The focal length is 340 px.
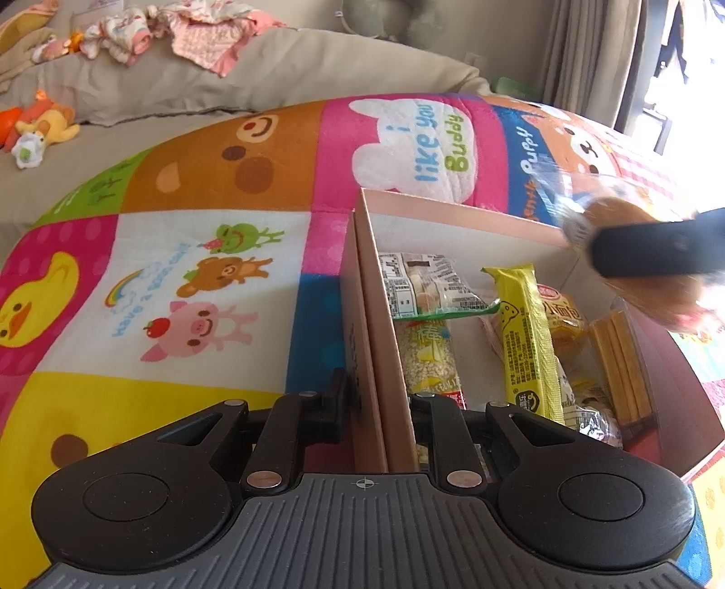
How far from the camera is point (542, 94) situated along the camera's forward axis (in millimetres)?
799

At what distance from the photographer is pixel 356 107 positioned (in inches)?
12.62

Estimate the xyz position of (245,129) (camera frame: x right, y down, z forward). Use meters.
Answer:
(-0.121, -0.171, 0.297)

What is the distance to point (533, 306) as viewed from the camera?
16.6 centimetres

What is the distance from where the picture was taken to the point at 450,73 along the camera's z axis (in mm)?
775

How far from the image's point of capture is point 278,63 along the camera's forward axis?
0.74 metres

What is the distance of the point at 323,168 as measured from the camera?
30.1cm

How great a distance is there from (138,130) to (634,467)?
1041 millimetres

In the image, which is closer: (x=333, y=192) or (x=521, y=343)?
(x=521, y=343)

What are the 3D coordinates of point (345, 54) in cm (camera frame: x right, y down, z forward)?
(-5.5, -66.5, 74.5)

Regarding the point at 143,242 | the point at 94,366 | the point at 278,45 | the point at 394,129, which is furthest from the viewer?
the point at 278,45

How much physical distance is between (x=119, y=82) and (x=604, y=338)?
1260 millimetres

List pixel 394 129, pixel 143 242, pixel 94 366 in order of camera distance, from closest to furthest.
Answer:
1. pixel 94 366
2. pixel 143 242
3. pixel 394 129

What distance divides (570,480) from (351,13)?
45.04 inches

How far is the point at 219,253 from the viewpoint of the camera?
0.26m

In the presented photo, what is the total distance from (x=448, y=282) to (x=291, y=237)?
0.492 ft

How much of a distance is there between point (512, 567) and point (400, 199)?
0.19m

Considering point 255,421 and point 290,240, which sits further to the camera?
point 290,240

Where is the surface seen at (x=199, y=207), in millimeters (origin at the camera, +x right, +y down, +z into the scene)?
(-153, -85, 278)

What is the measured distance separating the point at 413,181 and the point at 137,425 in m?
0.30

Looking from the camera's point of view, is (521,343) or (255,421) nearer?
(255,421)

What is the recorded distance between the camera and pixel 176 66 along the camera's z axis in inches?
27.12

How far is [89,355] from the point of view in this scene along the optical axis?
161mm
